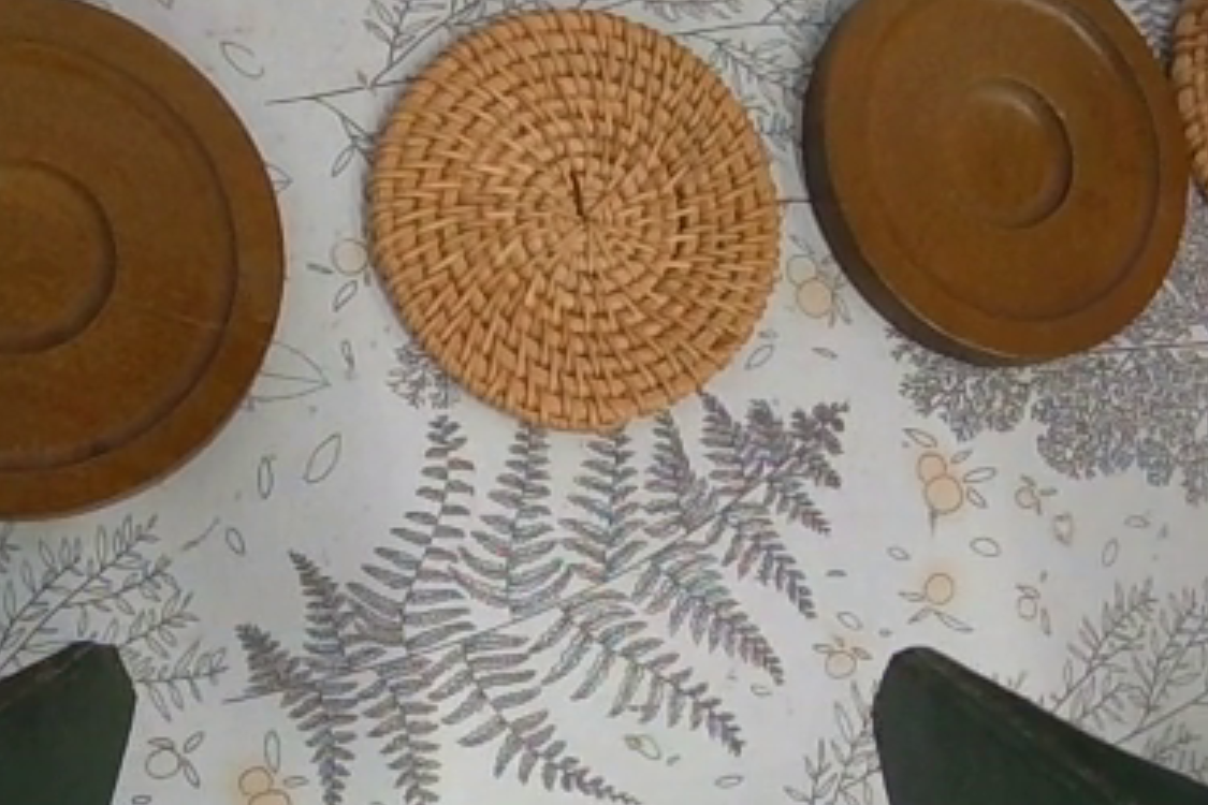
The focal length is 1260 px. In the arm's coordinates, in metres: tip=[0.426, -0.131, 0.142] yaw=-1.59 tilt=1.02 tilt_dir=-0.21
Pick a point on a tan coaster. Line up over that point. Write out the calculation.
Tan coaster: pixel (575, 201)
Spot straight below the gripper: (336, 668)
Gap right in the picture ≈ 0.052 m
Gap up in the picture ≈ 0.107 m
Picture right, in the arm's axes = (cos(yaw), sin(yaw)) = (cos(-1.59), sin(-1.59)) = (-0.019, -1.000)
Picture up, in the arm's axes = (-sin(yaw), cos(yaw)) = (1.000, -0.019)
Move = gap right · picture right + gap up · picture up = 0.052 · (-0.019, -1.000) + 0.107 · (1.000, -0.019) = (0.106, -0.054) m
Target = tip + move = (0.426, -0.131) + (0.106, -0.054) = (0.532, -0.185) m
Distance to move = √(0.106² + (-0.054)²) = 0.119 m
Lined up already (within 0.02 m)? 0.119 ≥ 0.02, so no
